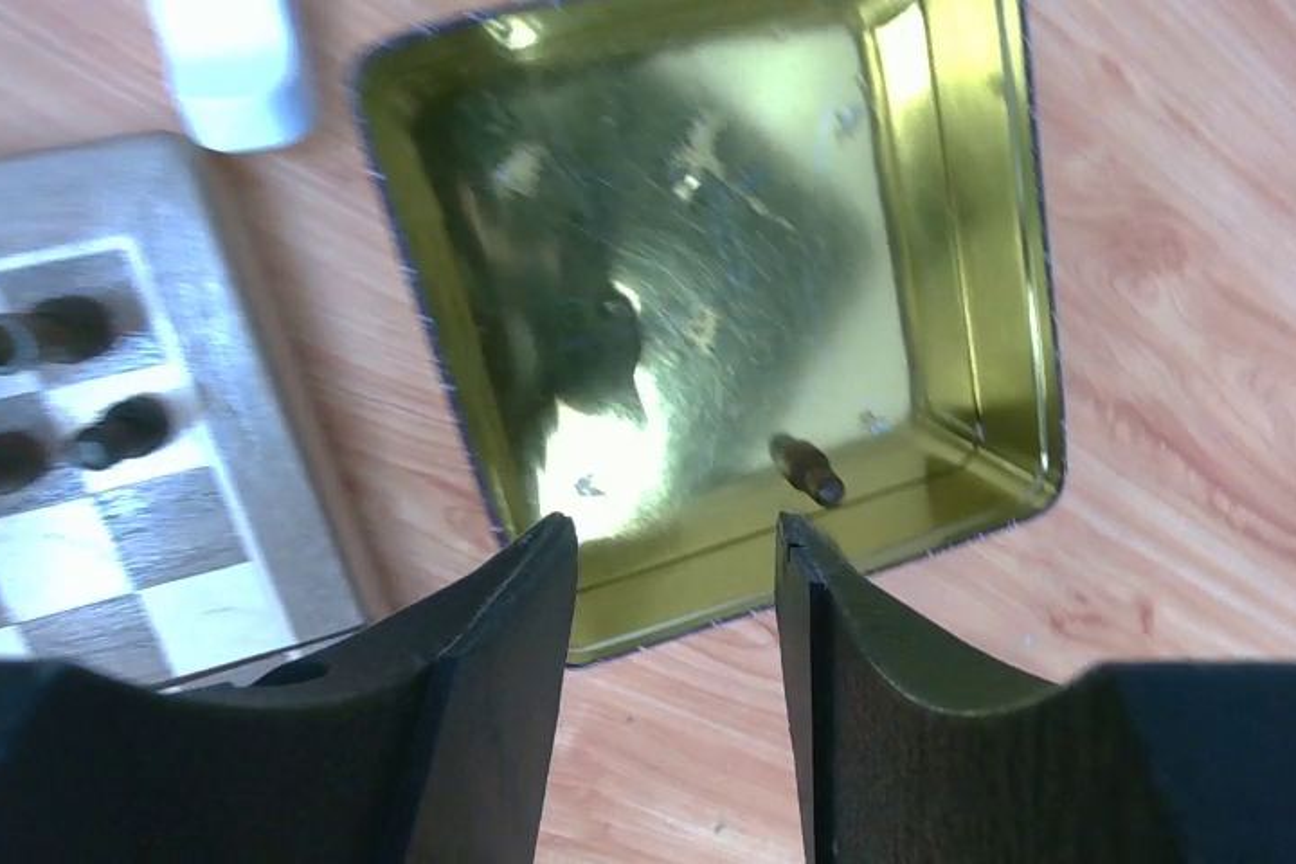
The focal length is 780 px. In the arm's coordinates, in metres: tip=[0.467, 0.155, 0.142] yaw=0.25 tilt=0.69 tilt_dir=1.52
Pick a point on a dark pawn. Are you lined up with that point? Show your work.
Dark pawn: pixel (132, 431)
Where the gripper would land if lowered straight down: (605, 417)
Offset right in the image ≈ -0.123 m
Offset up in the image ≈ 0.008 m
Image right, in the arm's axes = (cos(yaw), sin(yaw)) = (cos(0.25), sin(0.25)) = (0.969, 0.247)
Image up, in the arm's axes = (-sin(yaw), cos(yaw)) = (-0.247, 0.969)
Move = offset right * image right + offset up * image up = -0.123 * (0.969, 0.247) + 0.008 * (-0.247, 0.969) = (-0.121, -0.023) m
Goal = tip + move = (0.467, 0.155) + (-0.121, -0.023) = (0.346, 0.132) m
Length of the move = sqrt((-0.121)^2 + (-0.023)^2) = 0.123 m
Lined up (within 0.02 m)? 0.123 >= 0.02, so no
